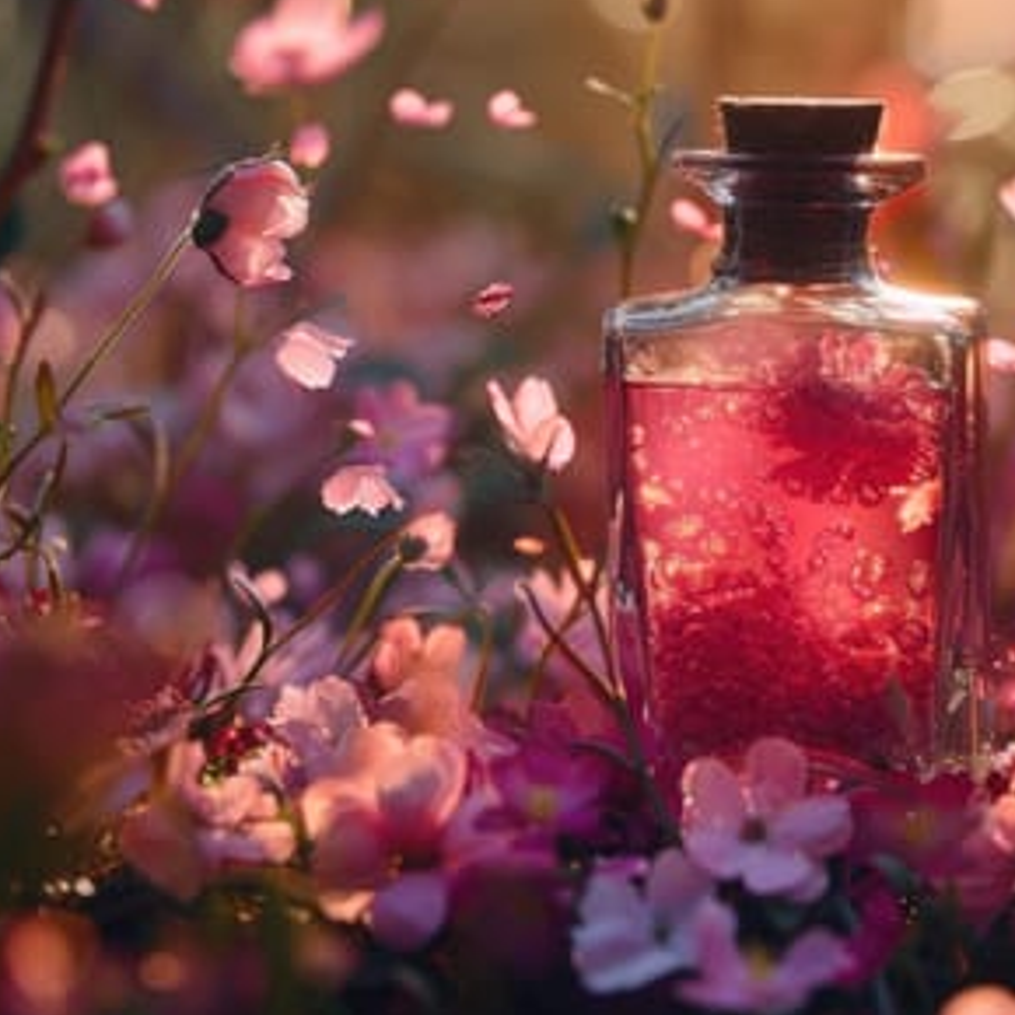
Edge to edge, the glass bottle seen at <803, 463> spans 6.0 centimeters.
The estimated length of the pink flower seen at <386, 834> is 2.9 centimeters.
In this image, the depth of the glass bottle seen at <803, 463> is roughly 57.0 centimeters.
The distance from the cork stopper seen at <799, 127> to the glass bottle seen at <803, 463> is 5.4 centimeters.
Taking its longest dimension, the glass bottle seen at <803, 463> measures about 10.8 centimeters.
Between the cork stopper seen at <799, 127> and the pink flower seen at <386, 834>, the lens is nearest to the pink flower.
